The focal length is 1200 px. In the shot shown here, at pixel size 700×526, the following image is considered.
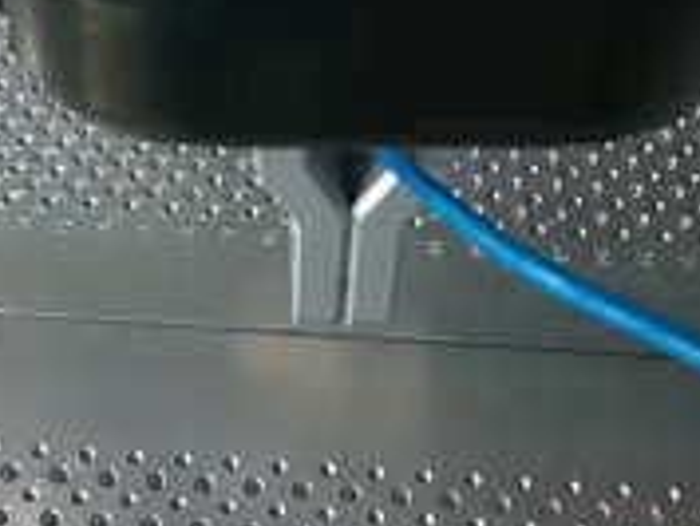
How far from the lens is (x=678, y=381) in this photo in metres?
0.542

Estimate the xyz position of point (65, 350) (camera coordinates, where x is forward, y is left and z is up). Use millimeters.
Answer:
(525, 126, -39)

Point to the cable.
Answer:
(630,326)

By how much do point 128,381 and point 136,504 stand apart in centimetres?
5.8

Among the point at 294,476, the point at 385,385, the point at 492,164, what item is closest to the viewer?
the point at 294,476

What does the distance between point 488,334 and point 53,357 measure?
0.195 m

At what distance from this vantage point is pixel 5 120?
61.1 cm

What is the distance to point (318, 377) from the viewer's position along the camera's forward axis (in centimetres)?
52.6

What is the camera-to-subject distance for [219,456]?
19.58 inches

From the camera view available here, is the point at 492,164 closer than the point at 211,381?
No

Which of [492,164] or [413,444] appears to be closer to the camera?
[413,444]

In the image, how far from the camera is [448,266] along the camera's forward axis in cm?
57.3

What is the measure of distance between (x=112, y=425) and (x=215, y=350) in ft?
0.190

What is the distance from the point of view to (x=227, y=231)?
0.576m

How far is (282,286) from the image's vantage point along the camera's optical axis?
0.556 meters

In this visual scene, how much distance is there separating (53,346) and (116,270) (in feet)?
0.164

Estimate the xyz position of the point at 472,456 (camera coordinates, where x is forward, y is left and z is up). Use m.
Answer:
(0.508, -0.051, -0.081)

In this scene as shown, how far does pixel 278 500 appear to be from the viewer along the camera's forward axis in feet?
1.599
